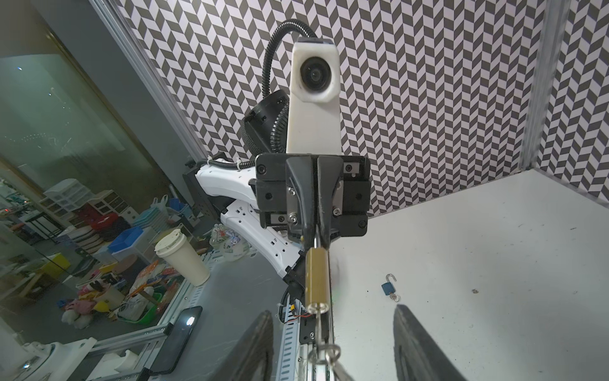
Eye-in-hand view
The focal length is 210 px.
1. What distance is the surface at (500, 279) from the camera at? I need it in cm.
About 45.7 centimeters from the camera.
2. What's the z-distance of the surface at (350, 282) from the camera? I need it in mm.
Maybe 563 millimeters.
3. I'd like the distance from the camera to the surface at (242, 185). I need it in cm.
That's 39.5 centimeters.
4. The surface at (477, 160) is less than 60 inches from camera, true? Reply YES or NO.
YES
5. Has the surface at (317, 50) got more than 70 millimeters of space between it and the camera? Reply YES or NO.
YES
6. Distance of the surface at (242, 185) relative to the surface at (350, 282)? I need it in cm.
Estimated: 35.8 centimeters.
